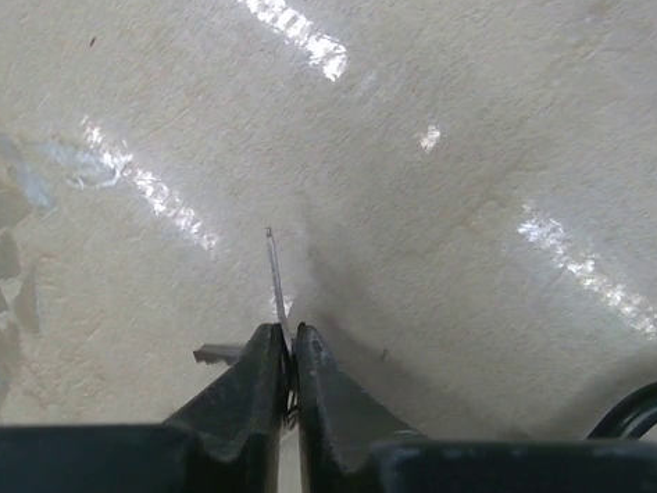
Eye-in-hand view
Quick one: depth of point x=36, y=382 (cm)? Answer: About 18.3 cm.
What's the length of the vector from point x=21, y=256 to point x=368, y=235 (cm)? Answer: About 11.8 cm.
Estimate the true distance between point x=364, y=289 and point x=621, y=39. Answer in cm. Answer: About 8.7 cm.
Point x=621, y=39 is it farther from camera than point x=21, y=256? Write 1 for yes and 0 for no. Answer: 0
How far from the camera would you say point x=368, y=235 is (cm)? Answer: About 15.2 cm.
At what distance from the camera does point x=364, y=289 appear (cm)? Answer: About 15.4 cm.
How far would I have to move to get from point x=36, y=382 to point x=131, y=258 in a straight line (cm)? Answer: About 6.1 cm.
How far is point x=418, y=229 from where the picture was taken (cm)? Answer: About 14.9 cm.
